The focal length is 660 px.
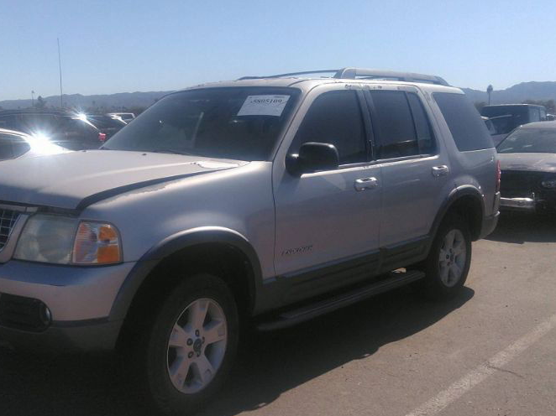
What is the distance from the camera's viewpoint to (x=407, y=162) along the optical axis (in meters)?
5.52

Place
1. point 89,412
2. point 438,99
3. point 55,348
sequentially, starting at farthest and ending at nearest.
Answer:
point 438,99, point 89,412, point 55,348

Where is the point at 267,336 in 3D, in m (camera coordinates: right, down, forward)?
(-0.09, 1.04, 5.39)

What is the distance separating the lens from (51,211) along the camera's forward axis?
11.1 ft

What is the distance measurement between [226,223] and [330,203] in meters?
1.03

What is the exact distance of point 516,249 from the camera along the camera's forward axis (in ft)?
29.5

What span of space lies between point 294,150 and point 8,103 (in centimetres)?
2581

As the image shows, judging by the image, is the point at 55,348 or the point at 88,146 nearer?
the point at 55,348

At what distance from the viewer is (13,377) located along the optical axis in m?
4.30

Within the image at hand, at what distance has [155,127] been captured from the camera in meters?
5.10

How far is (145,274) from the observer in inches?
134

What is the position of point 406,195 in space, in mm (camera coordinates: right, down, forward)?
(1017, -97, 5425)

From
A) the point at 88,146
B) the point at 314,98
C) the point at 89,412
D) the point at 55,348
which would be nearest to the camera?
the point at 55,348

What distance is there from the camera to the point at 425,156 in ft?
19.0

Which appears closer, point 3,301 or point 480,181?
point 3,301

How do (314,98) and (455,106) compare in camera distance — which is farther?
(455,106)

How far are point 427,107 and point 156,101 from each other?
2.38 metres

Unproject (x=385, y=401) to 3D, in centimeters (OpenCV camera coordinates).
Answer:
(66, 120, 419)

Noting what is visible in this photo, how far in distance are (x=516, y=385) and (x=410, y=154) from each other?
79.4 inches

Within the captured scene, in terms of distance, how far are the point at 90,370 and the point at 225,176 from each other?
1.69 m

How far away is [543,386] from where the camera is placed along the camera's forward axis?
4.52 metres

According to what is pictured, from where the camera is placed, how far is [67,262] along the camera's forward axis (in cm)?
330

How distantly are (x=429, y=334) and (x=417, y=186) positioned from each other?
3.94 ft
